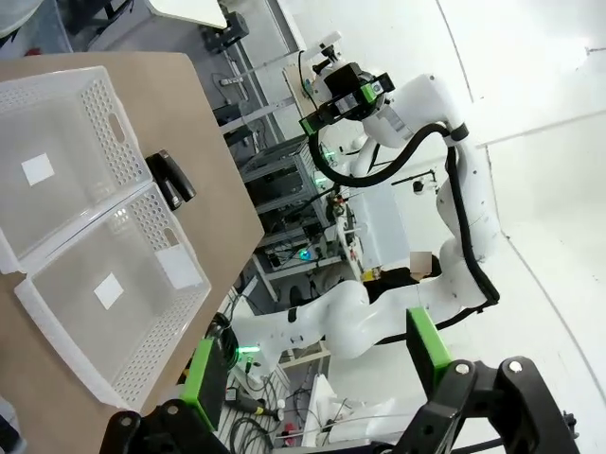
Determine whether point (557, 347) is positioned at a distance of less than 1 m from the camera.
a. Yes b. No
b
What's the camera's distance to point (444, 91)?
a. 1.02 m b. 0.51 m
b
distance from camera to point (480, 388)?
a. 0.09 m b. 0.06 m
a
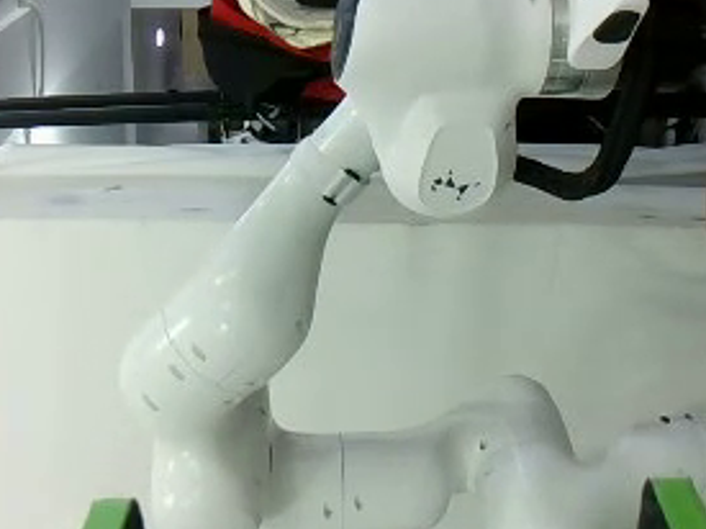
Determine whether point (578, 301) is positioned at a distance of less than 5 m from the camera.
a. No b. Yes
b
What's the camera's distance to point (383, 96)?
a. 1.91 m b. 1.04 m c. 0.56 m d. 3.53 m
c
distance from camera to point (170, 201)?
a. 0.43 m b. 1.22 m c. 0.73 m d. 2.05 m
d
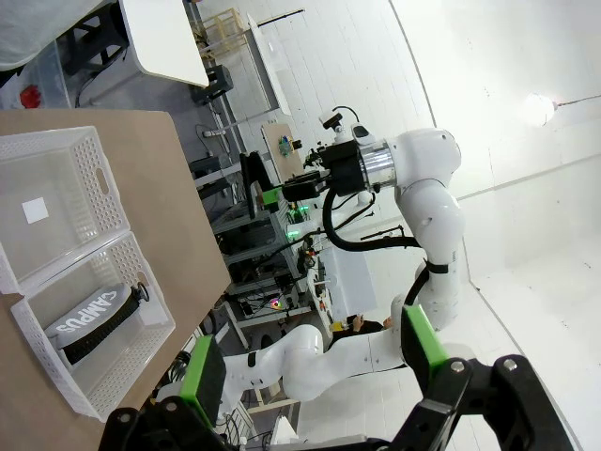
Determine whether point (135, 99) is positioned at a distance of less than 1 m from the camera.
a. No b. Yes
a
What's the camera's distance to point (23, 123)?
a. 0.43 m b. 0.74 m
a
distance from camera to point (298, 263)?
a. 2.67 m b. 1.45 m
a
